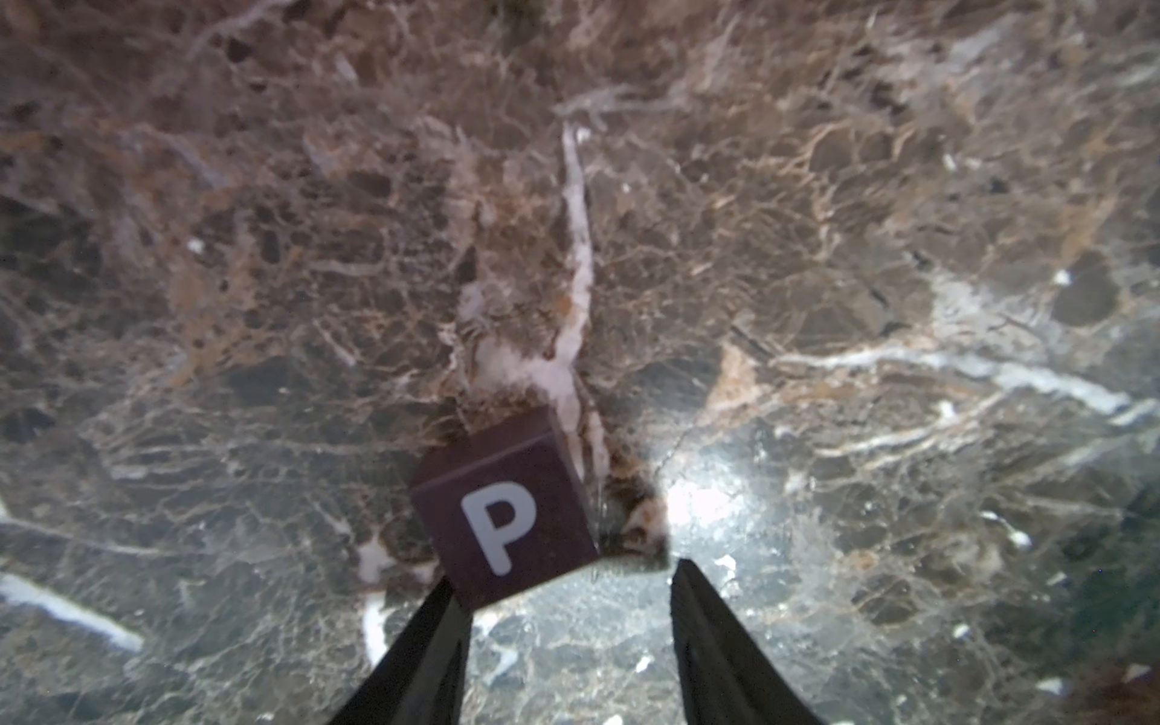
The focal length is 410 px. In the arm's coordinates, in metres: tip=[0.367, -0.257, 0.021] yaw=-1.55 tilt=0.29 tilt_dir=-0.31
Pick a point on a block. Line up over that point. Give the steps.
Block: pixel (497, 496)
Spot straight below the gripper: (570, 571)
Offset right in the image ≈ -0.014 m
Offset up in the image ≈ 0.028 m
Image right, in the arm's axes = (cos(yaw), sin(yaw)) = (cos(-1.55), sin(-1.55)) = (0.021, -1.000)
Image up, in the arm's axes = (-sin(yaw), cos(yaw)) = (1.000, 0.021)
Move = offset right · image right + offset up · image up = -0.014 · (0.021, -1.000) + 0.028 · (1.000, 0.021) = (0.028, 0.015) m
New position = tip + move = (0.367, -0.257) + (0.028, 0.015) = (0.395, -0.242) m
Length of the move = √(0.028² + 0.015²) = 0.032 m
Lined up already (within 0.02 m)? 0.032 ≥ 0.02, so no
